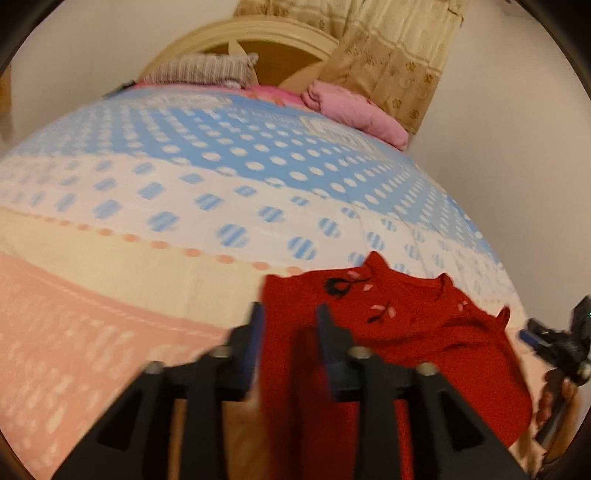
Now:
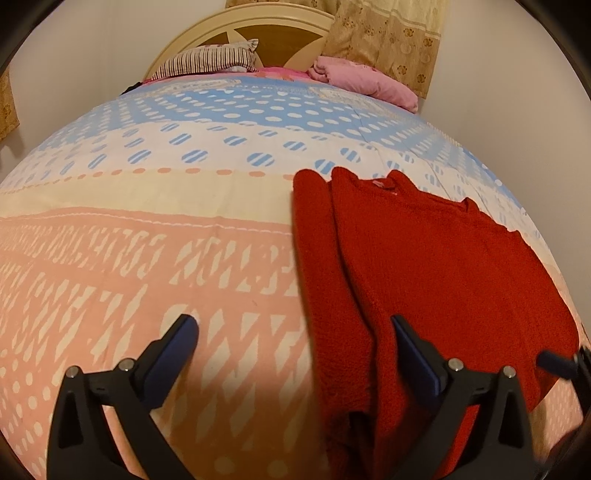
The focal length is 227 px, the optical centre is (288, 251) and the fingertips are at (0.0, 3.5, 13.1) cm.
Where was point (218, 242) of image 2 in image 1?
[183, 350]
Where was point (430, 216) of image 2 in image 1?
[401, 311]
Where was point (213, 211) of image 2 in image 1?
[178, 309]
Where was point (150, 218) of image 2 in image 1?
[116, 307]
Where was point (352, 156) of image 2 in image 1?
[331, 229]
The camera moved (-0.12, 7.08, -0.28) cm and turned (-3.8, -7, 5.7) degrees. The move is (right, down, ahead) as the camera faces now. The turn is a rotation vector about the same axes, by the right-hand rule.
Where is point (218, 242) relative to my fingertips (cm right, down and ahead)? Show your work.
Same point in image 1: (183, 350)
Lens distortion: too large to triangulate
Estimated depth ≈ 14.7 cm
Right of the camera ≈ -4.7 cm
Down from the camera ≈ -0.6 cm
From the fingertips = (right, down, depth) - fingertips = (-4.7, -0.6, 14.7) - (0.0, 3.5, 13.1) = (-4.7, -4.1, 1.6) cm
Between the fingers? no
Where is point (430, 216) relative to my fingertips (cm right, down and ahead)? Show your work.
Same point in image 1: (401, 311)
Lens distortion: too large to triangulate
Estimated depth ≈ 19.7 cm
Right of the camera ≈ 14.5 cm
Down from the camera ≈ -3.7 cm
From the fingertips = (right, down, depth) - fingertips = (14.5, -3.7, 19.7) - (0.0, 3.5, 13.1) = (14.5, -7.2, 6.6) cm
Between the fingers? no
